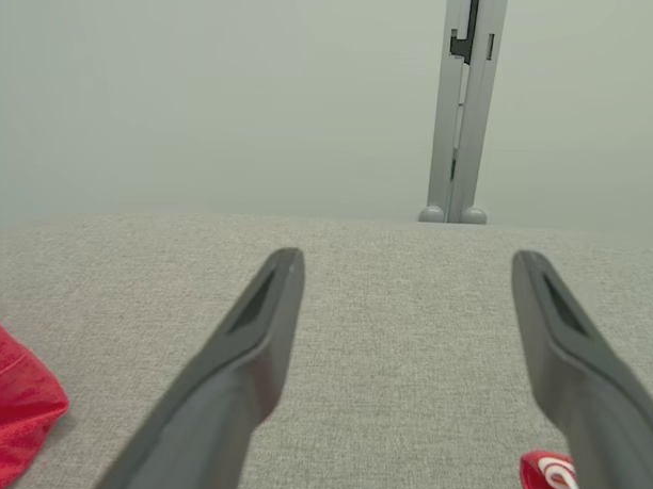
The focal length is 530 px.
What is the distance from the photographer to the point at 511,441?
0.25 meters

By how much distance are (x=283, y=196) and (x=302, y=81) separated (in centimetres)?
17.9

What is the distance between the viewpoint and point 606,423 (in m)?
0.07

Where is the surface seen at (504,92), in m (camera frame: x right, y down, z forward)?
(0.257, -0.222, 0.725)

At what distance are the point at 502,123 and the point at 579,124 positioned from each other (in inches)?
4.64

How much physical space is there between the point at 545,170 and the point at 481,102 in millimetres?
154

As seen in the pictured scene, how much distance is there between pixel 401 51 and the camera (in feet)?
2.32

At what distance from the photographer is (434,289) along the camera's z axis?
36.6cm

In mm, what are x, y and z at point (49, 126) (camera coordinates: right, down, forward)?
(-392, -170, 786)

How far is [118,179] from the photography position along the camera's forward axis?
2.690 ft

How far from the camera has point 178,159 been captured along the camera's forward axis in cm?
80.0

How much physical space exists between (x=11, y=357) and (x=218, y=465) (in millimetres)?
216

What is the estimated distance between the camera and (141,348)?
31.9 cm

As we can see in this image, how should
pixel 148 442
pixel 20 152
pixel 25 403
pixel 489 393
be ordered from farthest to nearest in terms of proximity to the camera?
pixel 20 152 > pixel 489 393 > pixel 25 403 > pixel 148 442

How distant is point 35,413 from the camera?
0.843 ft

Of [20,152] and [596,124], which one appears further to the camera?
[20,152]

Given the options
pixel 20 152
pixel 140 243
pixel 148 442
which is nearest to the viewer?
pixel 148 442

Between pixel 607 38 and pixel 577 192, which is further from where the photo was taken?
pixel 577 192

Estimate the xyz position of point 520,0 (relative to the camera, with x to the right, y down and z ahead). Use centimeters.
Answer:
(26.0, -32.9, 66.5)

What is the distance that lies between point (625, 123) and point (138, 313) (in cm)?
72.0

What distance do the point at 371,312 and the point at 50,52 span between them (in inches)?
25.13

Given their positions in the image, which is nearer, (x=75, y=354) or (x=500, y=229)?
(x=75, y=354)

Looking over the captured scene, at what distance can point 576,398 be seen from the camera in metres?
0.07
